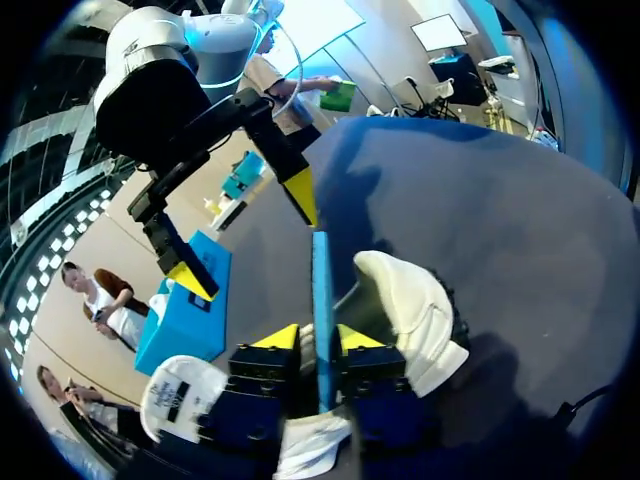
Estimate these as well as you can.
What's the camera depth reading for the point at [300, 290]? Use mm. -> 321
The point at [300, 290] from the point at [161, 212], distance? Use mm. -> 235
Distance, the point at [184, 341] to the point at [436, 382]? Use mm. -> 405
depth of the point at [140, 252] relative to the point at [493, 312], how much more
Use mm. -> 1608
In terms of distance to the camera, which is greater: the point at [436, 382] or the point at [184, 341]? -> point at [184, 341]
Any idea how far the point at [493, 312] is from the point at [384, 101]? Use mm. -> 2190
